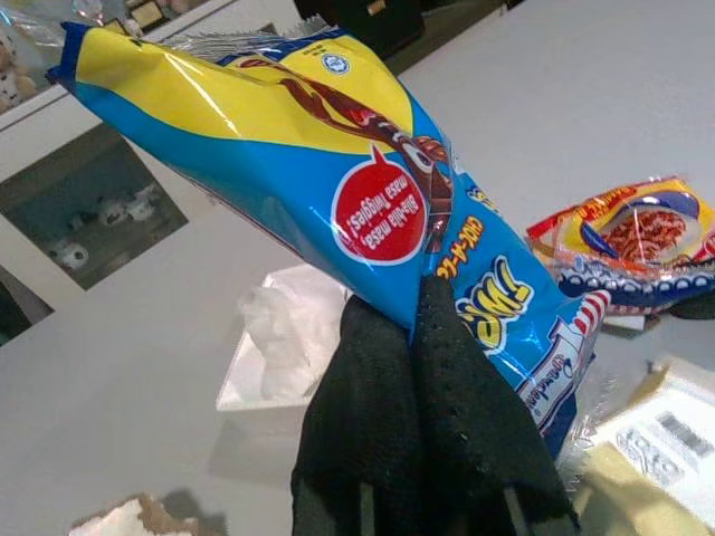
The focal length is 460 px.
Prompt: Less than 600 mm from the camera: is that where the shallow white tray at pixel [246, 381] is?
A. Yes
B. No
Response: A

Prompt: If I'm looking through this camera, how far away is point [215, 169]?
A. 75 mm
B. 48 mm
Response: A

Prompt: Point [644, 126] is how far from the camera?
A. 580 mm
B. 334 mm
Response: B

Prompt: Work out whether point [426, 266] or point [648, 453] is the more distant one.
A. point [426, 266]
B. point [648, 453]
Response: B

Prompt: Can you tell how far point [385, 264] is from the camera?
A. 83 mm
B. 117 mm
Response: A

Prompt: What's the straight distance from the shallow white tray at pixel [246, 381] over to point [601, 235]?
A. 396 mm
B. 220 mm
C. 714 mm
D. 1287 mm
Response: B

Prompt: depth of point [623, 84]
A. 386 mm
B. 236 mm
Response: A

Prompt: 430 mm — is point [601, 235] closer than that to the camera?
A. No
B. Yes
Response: B

